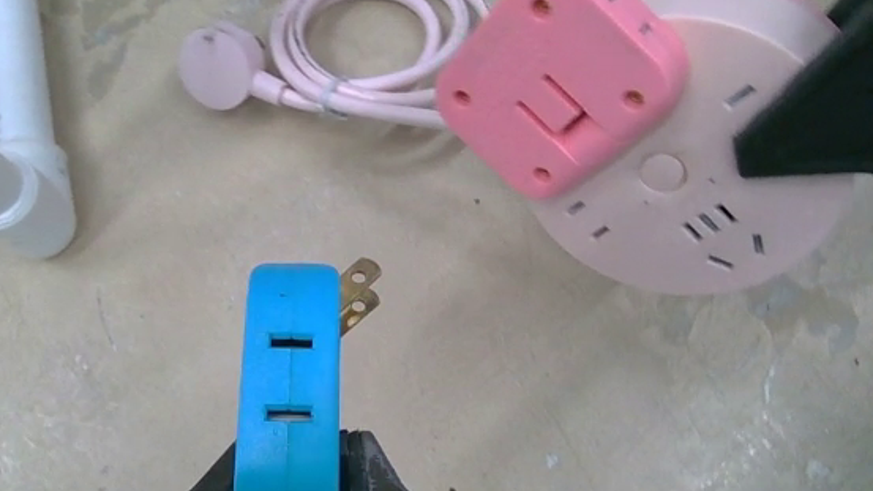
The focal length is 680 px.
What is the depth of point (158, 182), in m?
0.32
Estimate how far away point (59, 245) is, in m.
0.30
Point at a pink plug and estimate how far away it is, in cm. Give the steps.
Pixel: (564, 78)
Opposite edges: (492, 12), (631, 146)
Size in pixels = sqrt((631 - 492)^2 + (146 - 12)^2) = 193 px
True size ≈ 5.5 cm
Distance from the camera = focal length * true size / size in pixels = 680 * 5.5 / 193 = 19.4 cm
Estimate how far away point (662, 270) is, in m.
0.23
